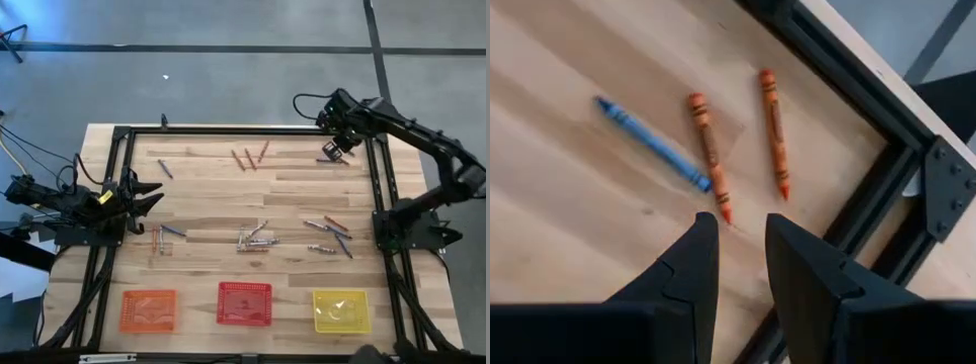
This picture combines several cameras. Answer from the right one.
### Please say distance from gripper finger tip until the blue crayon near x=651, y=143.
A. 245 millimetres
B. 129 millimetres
B

